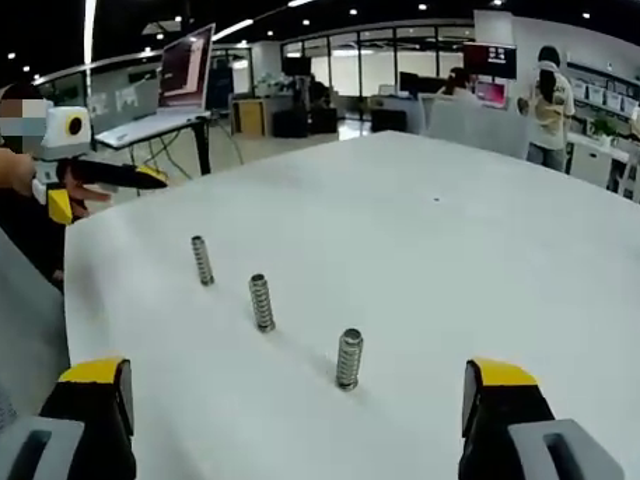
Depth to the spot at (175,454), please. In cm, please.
approximately 14.4 cm
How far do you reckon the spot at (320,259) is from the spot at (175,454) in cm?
approximately 26.4 cm
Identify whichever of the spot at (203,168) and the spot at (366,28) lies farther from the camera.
the spot at (366,28)
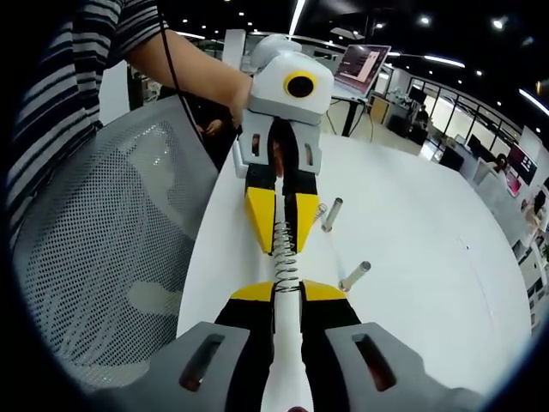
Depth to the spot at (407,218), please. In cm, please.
approximately 31.6 cm
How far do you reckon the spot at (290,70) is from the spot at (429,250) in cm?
approximately 36.7 cm
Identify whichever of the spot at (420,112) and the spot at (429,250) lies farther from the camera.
the spot at (420,112)
